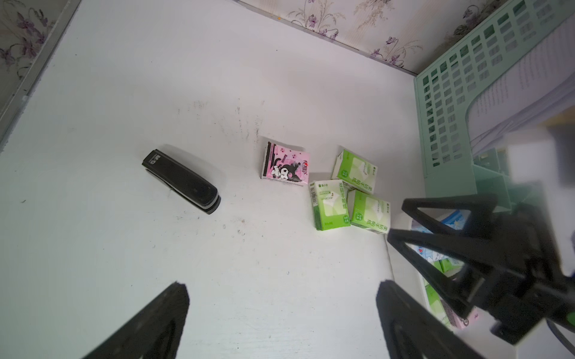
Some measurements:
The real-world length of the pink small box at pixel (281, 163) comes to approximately 7.2cm.
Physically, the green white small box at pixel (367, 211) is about 7.8cm in length.
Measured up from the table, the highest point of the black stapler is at 4.5cm.
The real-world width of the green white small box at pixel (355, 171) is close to 7.7cm.
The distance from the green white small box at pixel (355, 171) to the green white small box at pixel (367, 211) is 6.6cm.
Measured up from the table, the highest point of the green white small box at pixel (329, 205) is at 3.1cm.
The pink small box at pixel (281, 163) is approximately 5.0cm in width.
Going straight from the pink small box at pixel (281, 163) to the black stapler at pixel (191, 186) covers 13.1cm.
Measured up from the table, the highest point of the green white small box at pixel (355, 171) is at 3.0cm.
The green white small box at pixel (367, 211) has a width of 5.5cm.
